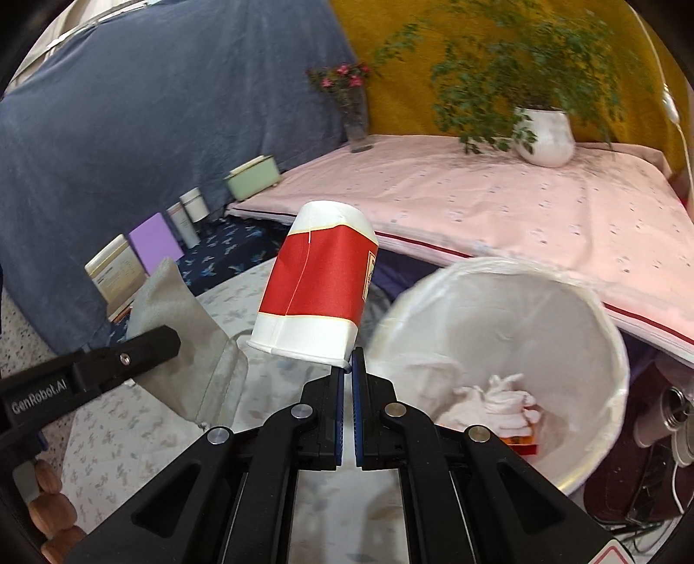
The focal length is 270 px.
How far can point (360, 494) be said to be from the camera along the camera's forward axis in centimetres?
15.9

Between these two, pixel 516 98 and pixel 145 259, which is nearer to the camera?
pixel 516 98

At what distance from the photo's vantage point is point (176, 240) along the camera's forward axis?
2.921 feet

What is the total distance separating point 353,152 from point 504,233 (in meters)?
0.886

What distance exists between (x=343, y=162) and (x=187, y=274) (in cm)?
65.0

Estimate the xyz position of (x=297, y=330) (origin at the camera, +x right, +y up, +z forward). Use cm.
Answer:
(-2.2, -1.7, 11.3)

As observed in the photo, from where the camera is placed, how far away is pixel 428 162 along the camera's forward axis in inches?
24.19

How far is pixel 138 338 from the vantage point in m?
0.097

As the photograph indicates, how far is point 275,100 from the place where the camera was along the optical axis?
874 millimetres

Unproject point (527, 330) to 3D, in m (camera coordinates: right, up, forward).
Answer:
(0.228, -0.049, 0.287)

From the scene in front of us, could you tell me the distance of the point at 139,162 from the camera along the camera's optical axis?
0.679 meters

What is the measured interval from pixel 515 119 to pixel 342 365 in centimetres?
61.8

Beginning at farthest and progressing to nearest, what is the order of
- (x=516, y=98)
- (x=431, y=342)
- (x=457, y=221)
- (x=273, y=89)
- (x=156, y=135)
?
(x=273, y=89), (x=156, y=135), (x=516, y=98), (x=457, y=221), (x=431, y=342)

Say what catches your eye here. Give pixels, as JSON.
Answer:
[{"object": "orange packet", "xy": [525, 443]}, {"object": "white lined bin", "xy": [599, 330]}]

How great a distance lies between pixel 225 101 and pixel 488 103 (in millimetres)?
919

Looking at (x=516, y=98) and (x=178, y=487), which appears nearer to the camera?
(x=178, y=487)

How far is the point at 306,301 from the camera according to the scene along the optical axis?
4.61 inches

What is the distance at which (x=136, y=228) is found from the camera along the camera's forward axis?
30.82 inches
